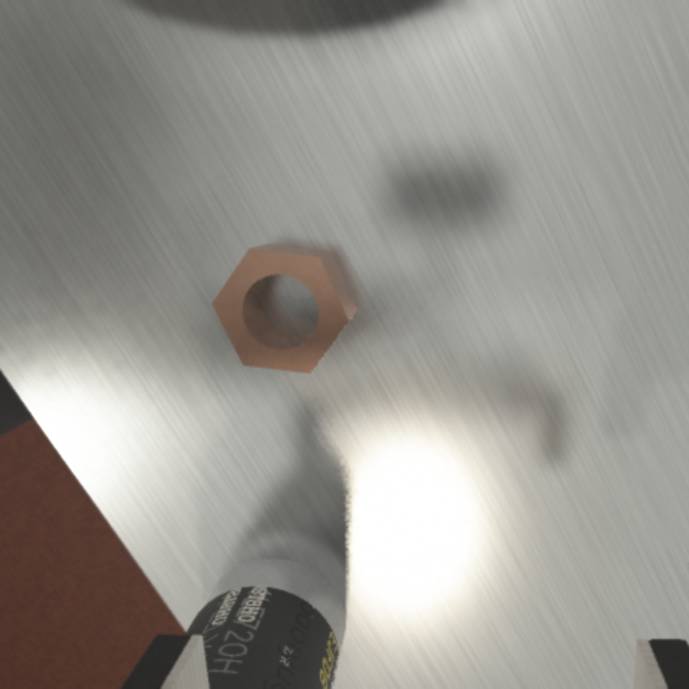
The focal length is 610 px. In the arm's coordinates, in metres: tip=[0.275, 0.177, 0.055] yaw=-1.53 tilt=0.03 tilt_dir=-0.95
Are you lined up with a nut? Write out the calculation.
Nut: pixel (257, 327)
Going straight down, the gripper lands at: (426, 523)
Offset right in the image ≈ -0.045 m
Offset up in the image ≈ 0.068 m
Image right, in the arm's axes = (cos(yaw), sin(yaw)) = (cos(-1.53), sin(-1.53)) = (0.041, -0.999)
Image up, in the arm's axes = (-sin(yaw), cos(yaw)) = (0.999, 0.041)
Move = offset right × image right + offset up × image up = -0.045 × (0.041, -0.999) + 0.068 × (0.999, 0.041) = (0.066, 0.048) m
Target = tip + move = (0.275, 0.177) + (0.066, 0.048) = (0.341, 0.225) m
Distance to move = √(0.066² + 0.048²) = 0.082 m
Lined up (within 0.02 m)? 0.082 ≥ 0.02, so no
